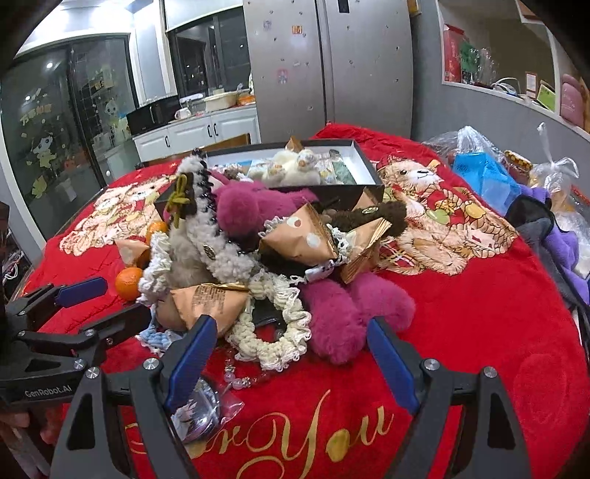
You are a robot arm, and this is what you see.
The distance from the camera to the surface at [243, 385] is 0.132 m.
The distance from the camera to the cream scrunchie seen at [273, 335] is 0.154 m.
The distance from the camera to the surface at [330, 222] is 0.196 m.
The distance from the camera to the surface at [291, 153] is 0.292 m.
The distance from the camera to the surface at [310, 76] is 0.919 m.
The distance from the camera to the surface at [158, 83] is 1.481 m.
